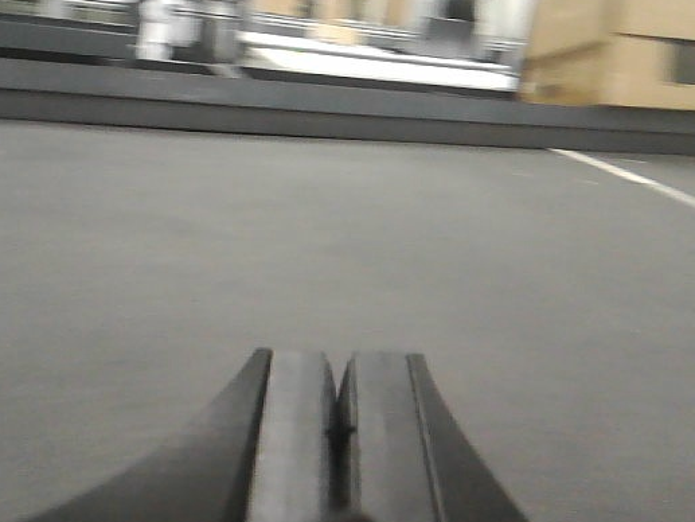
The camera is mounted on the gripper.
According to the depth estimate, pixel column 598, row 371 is 17.6 inches from the camera.
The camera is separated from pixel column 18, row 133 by 31.3 inches.
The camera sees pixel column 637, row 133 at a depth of 49.0 inches.
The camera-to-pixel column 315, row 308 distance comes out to 18.8 inches.
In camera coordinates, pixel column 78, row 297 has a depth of 17.4 inches.
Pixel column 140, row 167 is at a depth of 29.2 inches.
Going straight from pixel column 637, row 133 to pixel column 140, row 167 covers 36.4 inches.
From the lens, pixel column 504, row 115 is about 44.6 inches away.
